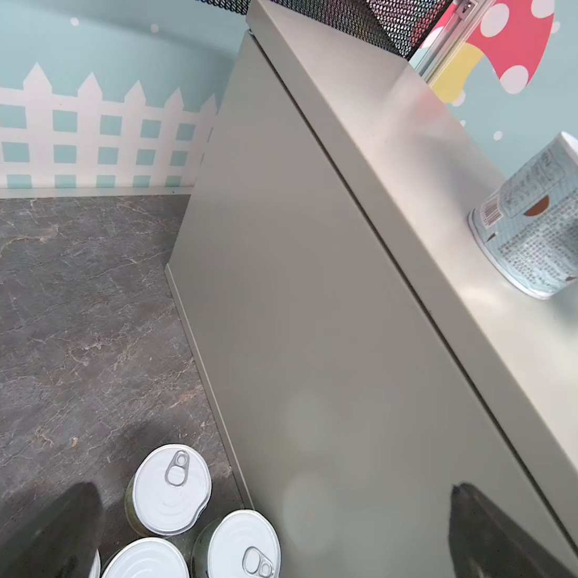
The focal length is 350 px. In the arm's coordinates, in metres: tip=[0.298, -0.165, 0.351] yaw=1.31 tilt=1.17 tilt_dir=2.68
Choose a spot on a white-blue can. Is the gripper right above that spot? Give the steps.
White-blue can: pixel (564, 191)
Going straight down, the gripper lands at: (127, 568)
Error right in the picture ≈ 0.148 m
Error up in the picture ≈ 0.140 m
Picture right, in the arm's axes = (cos(yaw), sin(yaw)) = (cos(1.31), sin(1.31)) = (0.258, 0.966)
Picture up, in the arm's axes = (-sin(yaw), cos(yaw)) = (-0.966, 0.258)
Move = error right * picture right + error up * picture up = 0.148 * (0.258, 0.966) + 0.140 * (-0.966, 0.258) = (-0.097, 0.179) m
Target = tip + move = (0.298, -0.165) + (-0.097, 0.179) = (0.201, 0.014) m
Distance to move = sqrt((-0.097)^2 + 0.179^2) = 0.204 m
Lined up (within 0.02 m)? 0.204 >= 0.02, so no
